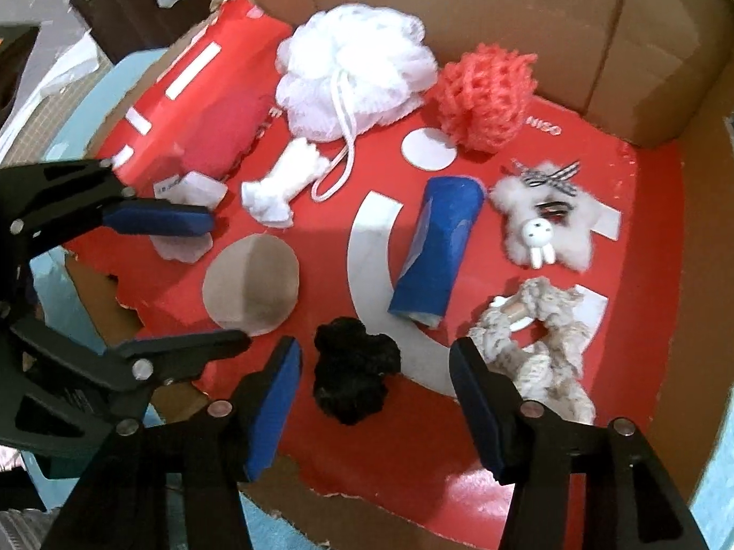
Input: Interpolating halfway from the fluffy white bunny hair clip toward the black fuzzy scrunchie, is the new point to the right or left of where you started?
Output: Left.
Input: After turning this image a quarter turn clockwise, is the fluffy white bunny hair clip below or above the black fuzzy scrunchie?
Output: Below.
Input: Using screen coordinates where y increases downward, is the dy needed to move a cursor from the fluffy white bunny hair clip to the black fuzzy scrunchie positive or negative?
Output: Positive.
